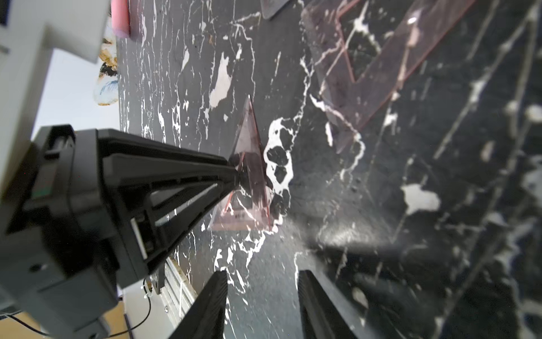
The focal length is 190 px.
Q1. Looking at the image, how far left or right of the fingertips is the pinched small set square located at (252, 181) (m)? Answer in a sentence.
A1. The TCP must translate sideways to align with the pinched small set square located at (252, 181), by 0.009 meters to the left.

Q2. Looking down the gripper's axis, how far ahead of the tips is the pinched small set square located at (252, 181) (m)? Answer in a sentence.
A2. Along the tool axis, the pinched small set square located at (252, 181) sits beyond the tool tip by 0.058 meters.

